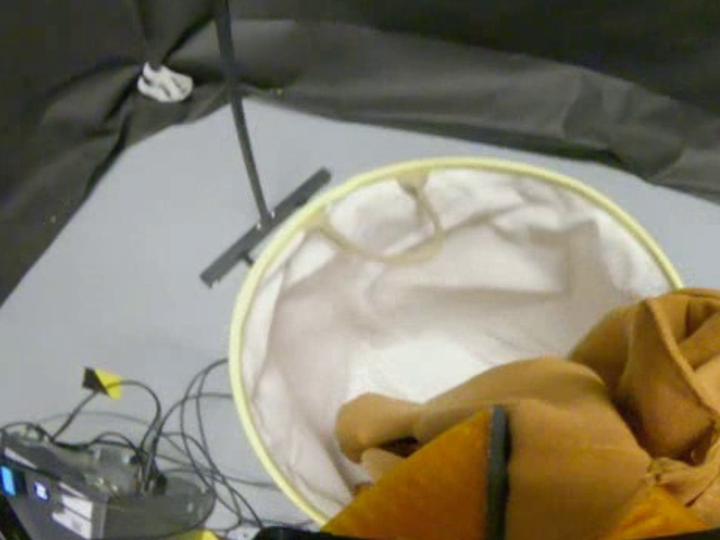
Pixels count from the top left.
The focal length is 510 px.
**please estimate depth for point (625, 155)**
91.6cm

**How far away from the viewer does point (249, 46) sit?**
90.7cm

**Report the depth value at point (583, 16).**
65.2cm

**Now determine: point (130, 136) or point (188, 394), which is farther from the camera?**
point (130, 136)

